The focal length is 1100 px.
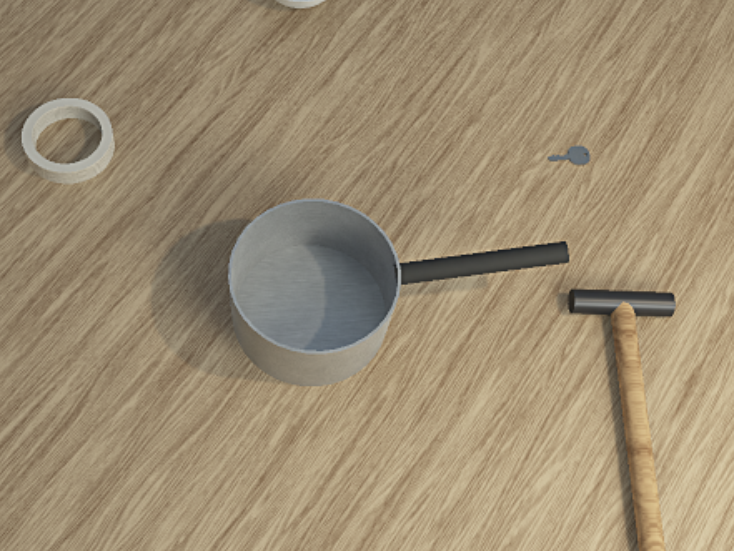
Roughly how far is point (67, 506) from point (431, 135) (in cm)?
57.5

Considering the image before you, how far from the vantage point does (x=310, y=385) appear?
3.691 feet

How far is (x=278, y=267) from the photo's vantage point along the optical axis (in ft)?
3.872

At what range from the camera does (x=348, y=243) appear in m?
1.174

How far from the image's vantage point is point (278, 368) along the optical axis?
3.602 feet

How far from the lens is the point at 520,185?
4.135ft

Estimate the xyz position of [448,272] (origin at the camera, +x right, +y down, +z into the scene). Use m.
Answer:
(0.081, -0.003, 1.089)

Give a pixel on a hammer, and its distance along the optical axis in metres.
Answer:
(634, 410), 1.125 metres

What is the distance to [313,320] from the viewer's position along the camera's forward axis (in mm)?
1157

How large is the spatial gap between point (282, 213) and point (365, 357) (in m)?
0.169

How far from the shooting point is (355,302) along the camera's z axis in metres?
1.171

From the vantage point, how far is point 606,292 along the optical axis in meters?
1.182

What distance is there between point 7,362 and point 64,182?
0.213 metres

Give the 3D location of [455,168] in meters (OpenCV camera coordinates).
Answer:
(0.101, -0.122, 1.262)

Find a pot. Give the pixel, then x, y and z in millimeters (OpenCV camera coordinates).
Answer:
(333, 287), at (-36, 12, 1176)
